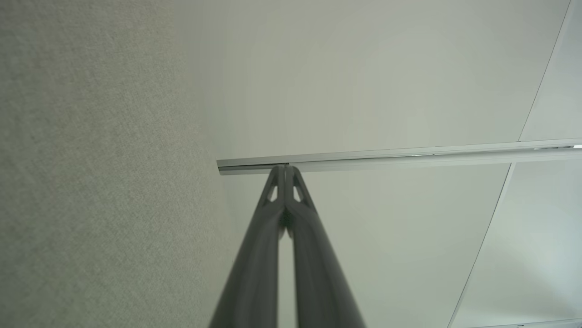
**From the camera, how far is point [187, 113], in millimeters? A rough figure will do. Tell me briefly.**
Point [187, 113] sits 320 mm from the camera.

**the depth at point [425, 258], in millimeters? A rough figure will do. Tell me briefly.**
Point [425, 258] sits 796 mm from the camera.

**Let me know the depth of point [97, 207]. In millimeters, please. A rough figure will do. Tell me briefly.**
Point [97, 207] is at a depth of 164 mm.

**Give the depth of point [170, 259] relative to the camera. In millimeters, please. A rough figure will do. Tell me briefly.**
Point [170, 259] has a depth from the camera of 247 mm.

**Is point [449, 294] nearer the camera than point [253, 154], or is it the reverse? Tell me briefly.**
Out of point [449, 294] and point [253, 154], closest to the camera is point [253, 154].

**Estimate the true distance between point [187, 113] and point [253, 154]. In millimeters, please. A rough figure will do. Tell me briefly.**
Going straight from point [187, 113] to point [253, 154] covers 383 mm.

**Now find how far point [97, 207] is from point [449, 294]. In millimeters, please. A rough figure will do. Tell me briefly.**
The direct distance between point [449, 294] and point [97, 207] works out to 1170 mm.

**Measure point [425, 258] to point [409, 11], straight line. In millimeters, please. A rough figure will do. Tell me briefly.**
Point [409, 11] lies at a distance from point [425, 258] of about 796 mm.

